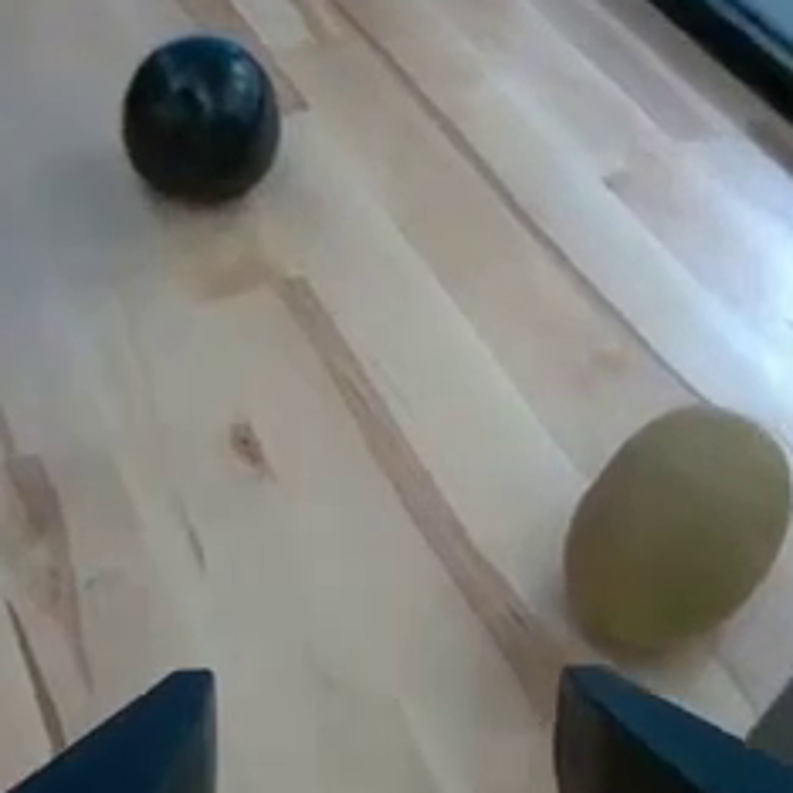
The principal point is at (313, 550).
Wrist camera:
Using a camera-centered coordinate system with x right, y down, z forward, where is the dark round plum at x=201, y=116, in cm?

(-3.7, -14.9, 39.1)

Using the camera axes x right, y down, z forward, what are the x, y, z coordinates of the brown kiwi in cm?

(9.3, -0.2, 27.9)

